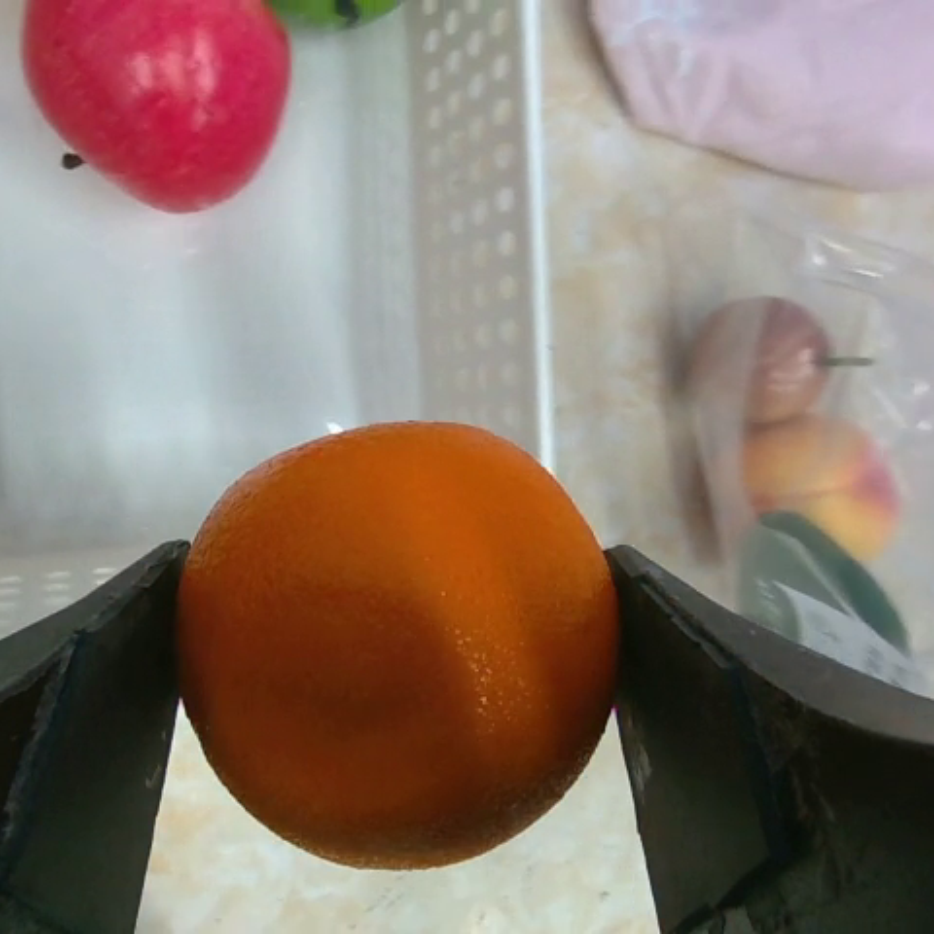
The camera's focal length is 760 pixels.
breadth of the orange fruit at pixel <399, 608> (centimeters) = 7
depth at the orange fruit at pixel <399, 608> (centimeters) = 10
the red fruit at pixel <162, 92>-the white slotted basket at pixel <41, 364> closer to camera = red fruit
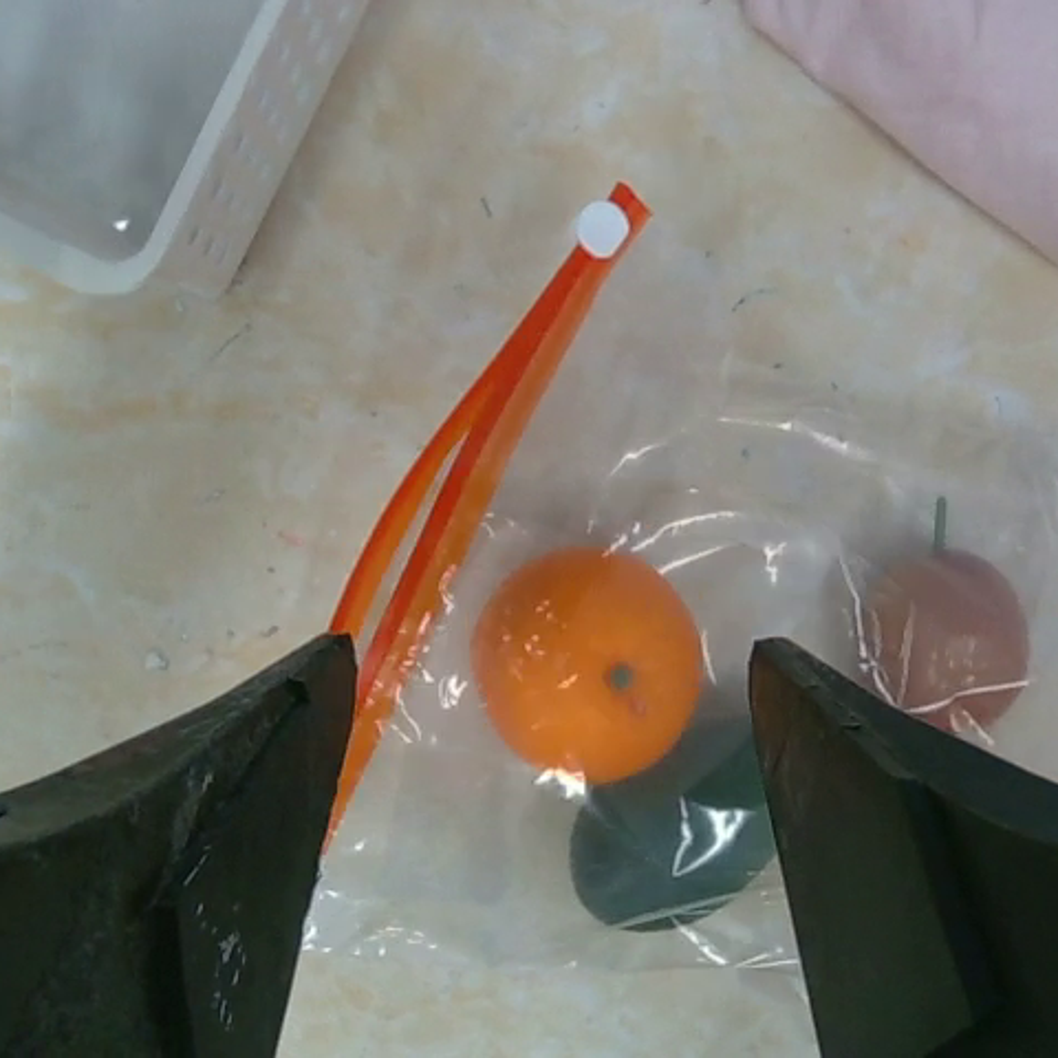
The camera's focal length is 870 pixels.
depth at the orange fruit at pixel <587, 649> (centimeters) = 26
